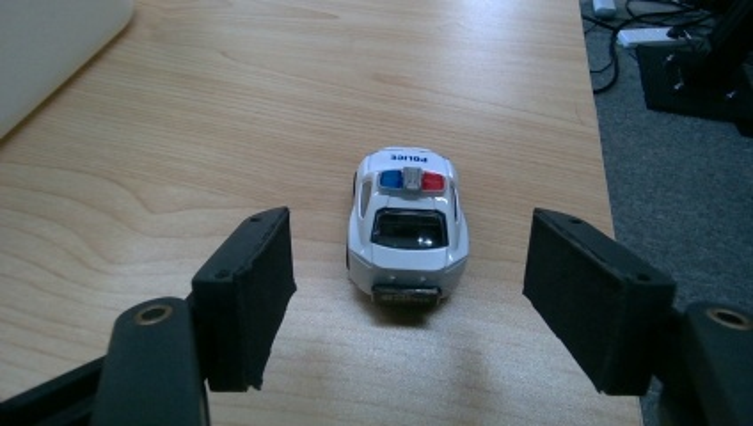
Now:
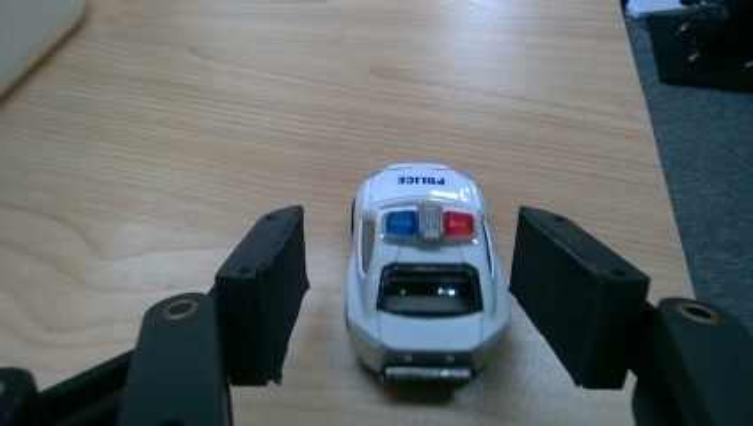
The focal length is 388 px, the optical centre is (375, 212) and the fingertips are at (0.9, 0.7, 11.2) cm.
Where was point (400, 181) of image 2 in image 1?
[392, 158]
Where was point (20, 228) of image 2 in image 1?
[83, 187]
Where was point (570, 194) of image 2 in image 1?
[528, 178]
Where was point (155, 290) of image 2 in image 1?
[194, 237]
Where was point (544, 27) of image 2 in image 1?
[519, 48]
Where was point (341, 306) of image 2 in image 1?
[343, 252]
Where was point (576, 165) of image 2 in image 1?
[535, 157]
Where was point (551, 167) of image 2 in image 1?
[515, 158]
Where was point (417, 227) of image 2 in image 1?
[402, 182]
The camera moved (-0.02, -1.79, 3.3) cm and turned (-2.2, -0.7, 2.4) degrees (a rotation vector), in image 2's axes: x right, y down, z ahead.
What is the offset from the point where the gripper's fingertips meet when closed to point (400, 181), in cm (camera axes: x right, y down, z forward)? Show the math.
Match in image 1: (392, 158)
Lens distortion: small
Without the rotation = (392, 158) rotated by (2.2, 0.7, -2.4) degrees = (394, 142)
Parallax in y = 142 - 181 = -39 px
Pixels from centre = 142 - 212 = -70 px
Depth = (focal length * move down - pixels from centre * move ahead) / parallax = (388 * (-1.79) - (-70) * 3.3) / (-39) = (-694.52 - (-231)) / (-39) = -463.52 / (-39) = 11.9 cm
Right of the camera = (x - centre x) * depth / focal length = (400 - 375) * 11.9 / 388 = 0.8 cm
Down from the camera = (y - centre y) * depth / focal length = (181 - 212) * 11.9 / 388 = -1.0 cm
Offset = (right, down, depth) - fingertips = (0.8, -1.0, 11.9) - (0.9, 0.7, 11.2) = (-0.1, -1.7, 0.7) cm
Would closing now pinch that exact spot? maybe
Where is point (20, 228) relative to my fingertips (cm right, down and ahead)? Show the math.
Match in image 1: (83, 187)
Lens distortion: small
Without the rotation = (83, 187) rotated by (2.2, 0.7, -2.4) degrees = (89, 184)
Parallax in x = 89 - 20 = 69 px
Pixels from centre = 89 - 375 = -286 px
Depth = (focal length * move right - pixels from centre * move ahead) / parallax = (388 * (-0.02) - (-286) * 3.3) / 69 = (-7.76 - (-943.8)) / 69 = 936.04 / 69 = 13.6 cm
Right of the camera ≈ -12.6 cm
Down from the camera ≈ 0.6 cm
Offset = (right, down, depth) - fingertips = (-12.6, 0.6, 13.6) - (0.9, 0.7, 11.2) = (-13.5, -0.1, 2.4) cm
Would closing now pinch that exact spot? no
